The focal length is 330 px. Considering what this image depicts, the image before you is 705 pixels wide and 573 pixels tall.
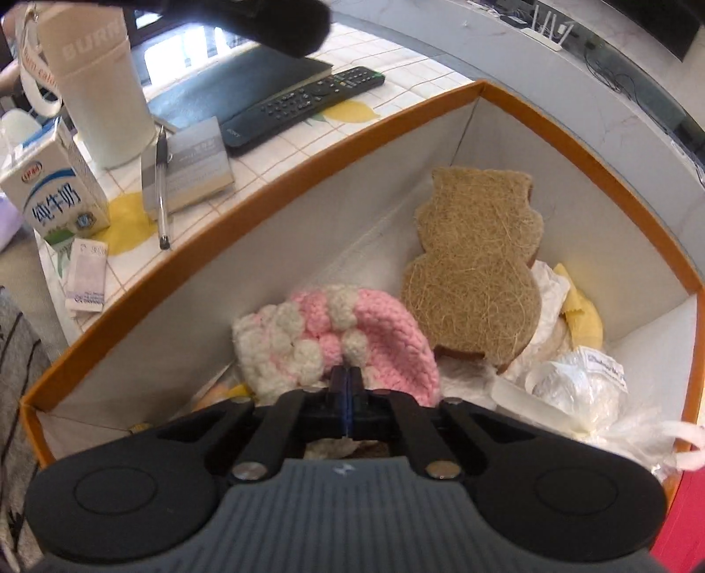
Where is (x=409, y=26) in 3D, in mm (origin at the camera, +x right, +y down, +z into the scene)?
(310, -1384, 1252)

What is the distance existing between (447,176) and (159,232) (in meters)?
0.20

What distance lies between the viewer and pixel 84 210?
19.1cm

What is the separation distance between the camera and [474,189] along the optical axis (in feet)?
0.57

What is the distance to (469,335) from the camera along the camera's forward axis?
14.1 cm

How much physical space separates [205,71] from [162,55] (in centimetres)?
153.9

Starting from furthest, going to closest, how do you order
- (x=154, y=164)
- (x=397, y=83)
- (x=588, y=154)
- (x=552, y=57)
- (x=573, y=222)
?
(x=552, y=57)
(x=397, y=83)
(x=154, y=164)
(x=573, y=222)
(x=588, y=154)

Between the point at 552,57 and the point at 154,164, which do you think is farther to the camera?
the point at 552,57

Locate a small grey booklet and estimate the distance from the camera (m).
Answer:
(194, 163), 0.224 m

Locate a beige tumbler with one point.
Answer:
(95, 84)

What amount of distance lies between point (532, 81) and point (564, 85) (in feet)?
0.51

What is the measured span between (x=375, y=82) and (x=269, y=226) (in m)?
0.31

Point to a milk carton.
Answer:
[53,199]

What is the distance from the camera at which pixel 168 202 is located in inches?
8.41

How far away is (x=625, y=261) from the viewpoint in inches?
6.33

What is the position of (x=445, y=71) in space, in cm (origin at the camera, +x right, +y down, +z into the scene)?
(13.8, -32.2, 37.7)

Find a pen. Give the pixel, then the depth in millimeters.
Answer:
(162, 185), 214 millimeters

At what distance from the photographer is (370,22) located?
1.37 meters

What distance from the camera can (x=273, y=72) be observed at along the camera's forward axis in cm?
31.7

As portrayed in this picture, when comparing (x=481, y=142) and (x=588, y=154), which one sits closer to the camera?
(x=588, y=154)

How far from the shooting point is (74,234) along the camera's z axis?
19.9 cm

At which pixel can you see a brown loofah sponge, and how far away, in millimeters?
[476,269], 155 millimeters
